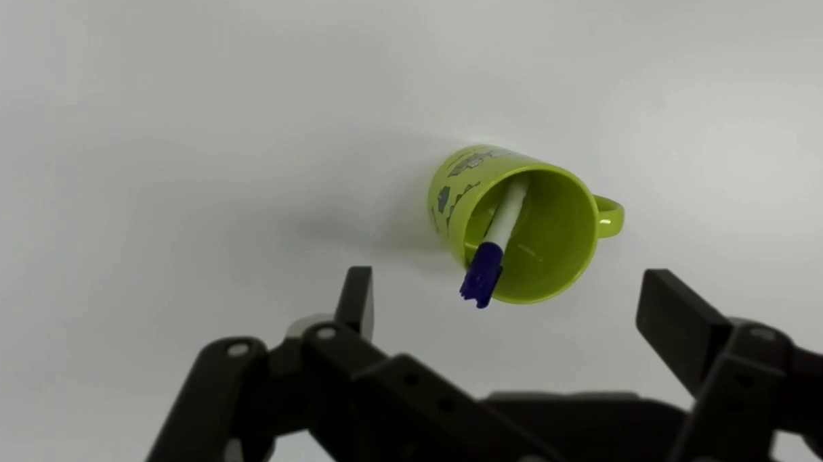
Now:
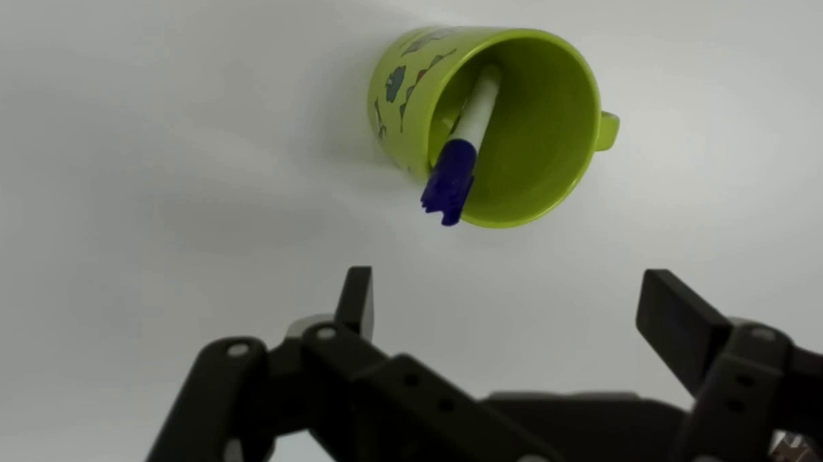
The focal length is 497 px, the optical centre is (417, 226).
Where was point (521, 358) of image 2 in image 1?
hidden
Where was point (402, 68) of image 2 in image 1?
[448, 188]
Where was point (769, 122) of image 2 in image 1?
[795, 193]
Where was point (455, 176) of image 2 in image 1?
[483, 273]
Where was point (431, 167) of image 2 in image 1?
[468, 262]
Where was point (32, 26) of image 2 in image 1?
[204, 176]
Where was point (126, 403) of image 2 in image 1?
hidden
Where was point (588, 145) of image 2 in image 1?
[592, 239]
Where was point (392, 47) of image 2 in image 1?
[443, 166]
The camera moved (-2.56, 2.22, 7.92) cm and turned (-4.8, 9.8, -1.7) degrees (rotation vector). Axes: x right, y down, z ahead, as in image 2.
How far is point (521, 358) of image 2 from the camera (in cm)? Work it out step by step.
In image 1: hidden, so can't triangulate
Depth by eye ≈ 38.4 cm
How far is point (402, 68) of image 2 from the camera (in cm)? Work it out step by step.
In image 1: (448, 188)
Lens distortion: small
With the camera's turn undone = (448, 188) rotated by (4.8, -9.8, 1.7) degrees = (364, 145)
Disparity in y = 145 − 68 = 77 px
Pixels from centre = 145 − 226 = -81 px
Depth = (focal length × move down − pixels from centre × move ahead) ÷ disparity = (497 × 2.22 − (-81) × 7.92) ÷ 77 = (1103.34 − (-641.52)) ÷ 77 = 1744.86 ÷ 77 = 22.7 cm
